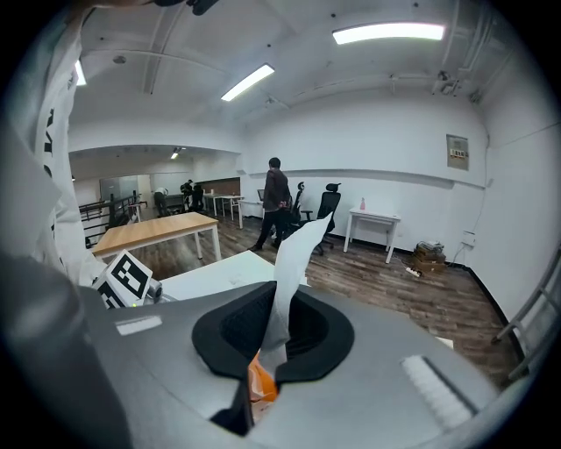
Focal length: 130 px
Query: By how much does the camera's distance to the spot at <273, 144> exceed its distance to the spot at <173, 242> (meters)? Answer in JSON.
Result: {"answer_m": 0.68}
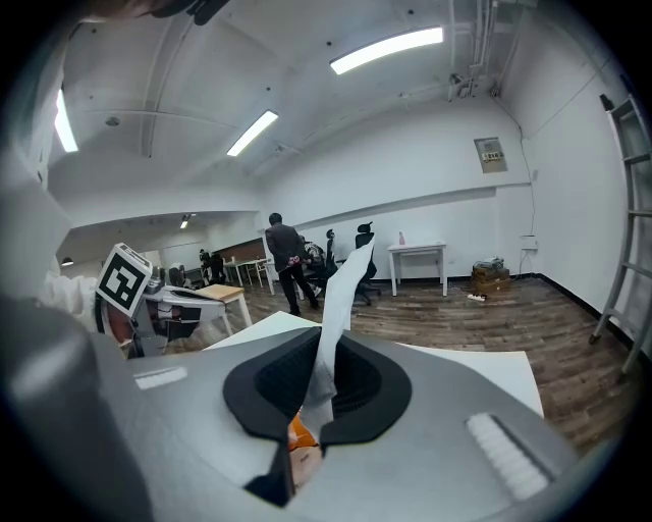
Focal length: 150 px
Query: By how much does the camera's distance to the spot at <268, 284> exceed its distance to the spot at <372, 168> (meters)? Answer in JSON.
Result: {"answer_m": 1.58}
